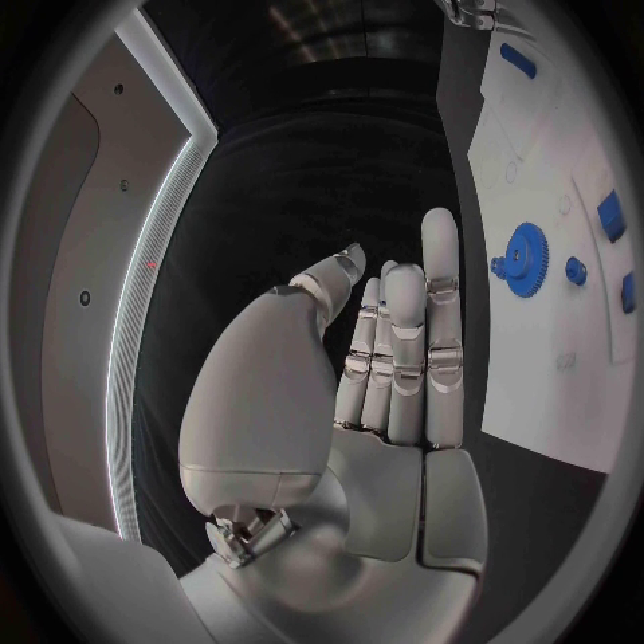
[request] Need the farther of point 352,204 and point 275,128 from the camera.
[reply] Point 275,128
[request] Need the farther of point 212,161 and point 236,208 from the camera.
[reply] Point 212,161
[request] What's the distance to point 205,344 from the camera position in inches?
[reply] ~29.0 inches
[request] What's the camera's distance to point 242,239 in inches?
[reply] ~30.8 inches
